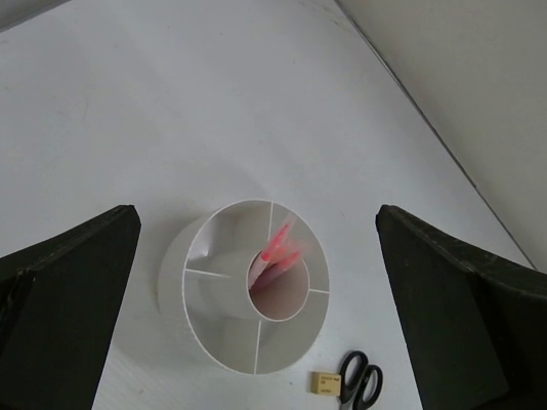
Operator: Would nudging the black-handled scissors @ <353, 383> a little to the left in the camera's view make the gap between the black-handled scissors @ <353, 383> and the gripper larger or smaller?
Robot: smaller
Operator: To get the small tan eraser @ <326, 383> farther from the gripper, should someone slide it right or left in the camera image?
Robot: right
